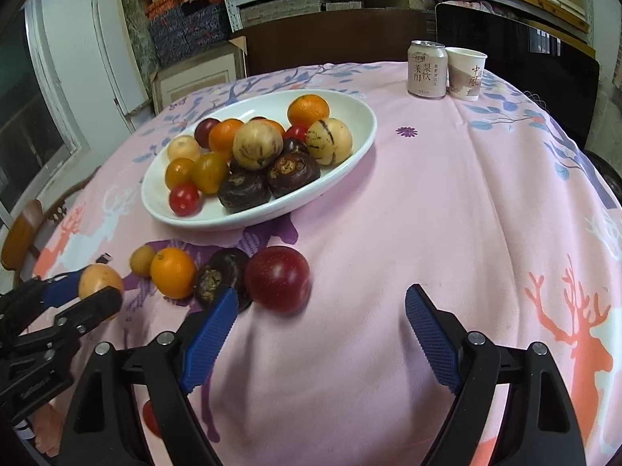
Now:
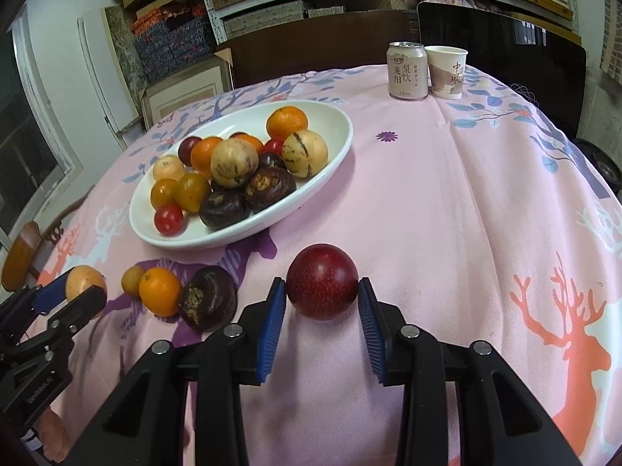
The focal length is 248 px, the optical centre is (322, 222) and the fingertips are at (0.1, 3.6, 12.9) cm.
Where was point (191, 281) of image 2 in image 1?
[208, 263]
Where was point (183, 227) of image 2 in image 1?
[198, 207]
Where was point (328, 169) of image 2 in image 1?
[353, 158]
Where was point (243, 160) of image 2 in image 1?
[268, 142]
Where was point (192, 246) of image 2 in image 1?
[209, 227]
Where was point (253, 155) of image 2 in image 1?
[278, 138]
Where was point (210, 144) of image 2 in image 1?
[231, 125]
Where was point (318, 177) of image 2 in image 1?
[343, 166]
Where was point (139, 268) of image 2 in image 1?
[149, 247]
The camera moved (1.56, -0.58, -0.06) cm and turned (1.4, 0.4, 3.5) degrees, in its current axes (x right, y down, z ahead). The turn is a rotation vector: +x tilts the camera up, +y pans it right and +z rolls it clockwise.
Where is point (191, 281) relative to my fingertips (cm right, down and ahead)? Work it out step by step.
Match in image 1: (208, 263)
Lens distortion: too large to triangulate
Depth by eye ≈ 15.2 cm
Right of the camera ≈ -9.1 cm
Down from the camera ≈ 4.1 cm
From the fingertips = (right, down, depth) - fingertips = (-9.1, 4.1, 15.2) - (0.1, 3.6, 12.9) = (-9.2, 0.5, 2.3) cm
Between the fingers? no
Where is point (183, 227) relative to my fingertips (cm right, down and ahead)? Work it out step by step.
Match in image 1: (198, 207)
Lens distortion: too large to triangulate
Depth by eye ≈ 20.7 cm
Right of the camera ≈ -13.0 cm
Down from the camera ≈ 0.5 cm
From the fingertips = (right, down, depth) - fingertips = (-13.0, 0.5, 20.7) - (0.1, 3.6, 12.9) = (-13.1, -3.1, 7.8) cm
Between the fingers? no
